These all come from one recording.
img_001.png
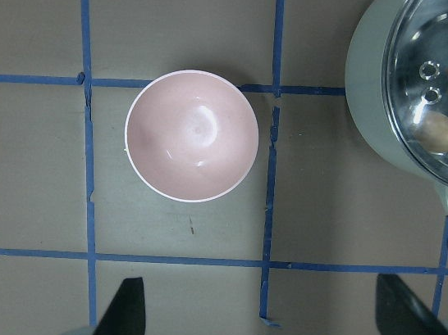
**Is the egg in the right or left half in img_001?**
Right.

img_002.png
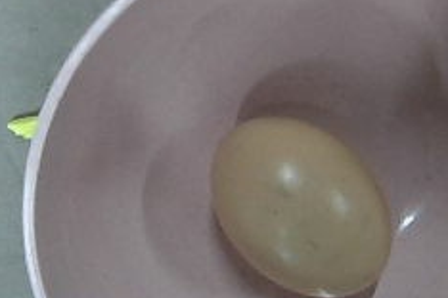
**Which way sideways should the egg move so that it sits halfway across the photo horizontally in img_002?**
Left.

